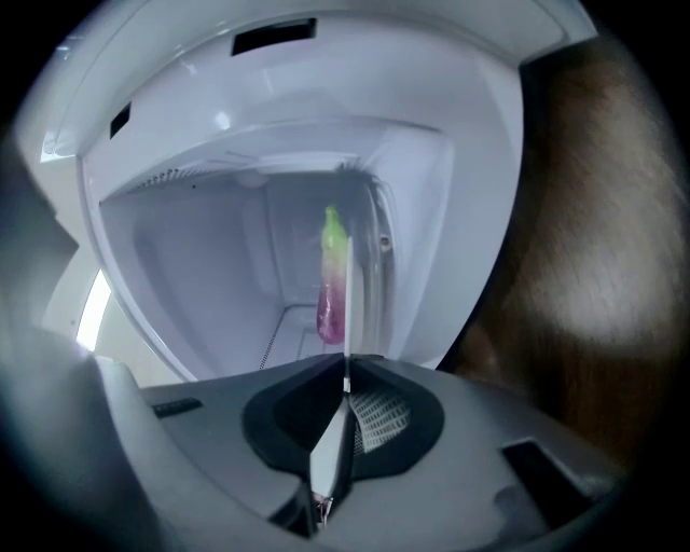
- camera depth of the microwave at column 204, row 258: 5.3 in.
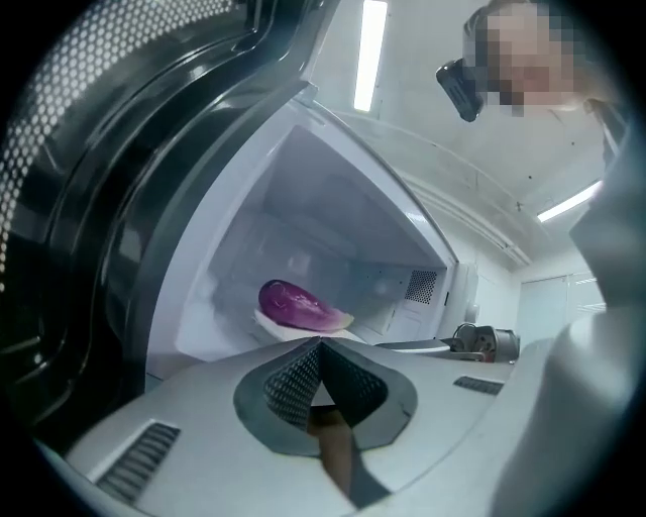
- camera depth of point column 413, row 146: 73.4 in.
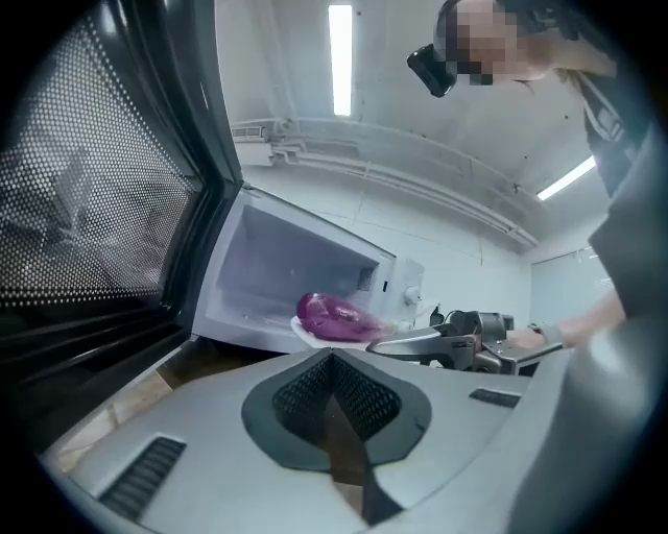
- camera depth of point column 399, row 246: 93.2 in.
